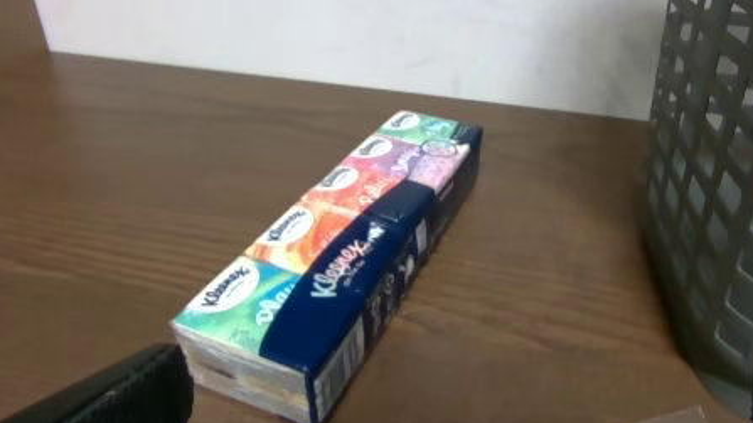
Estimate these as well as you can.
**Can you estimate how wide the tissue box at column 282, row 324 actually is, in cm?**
8.5 centimeters

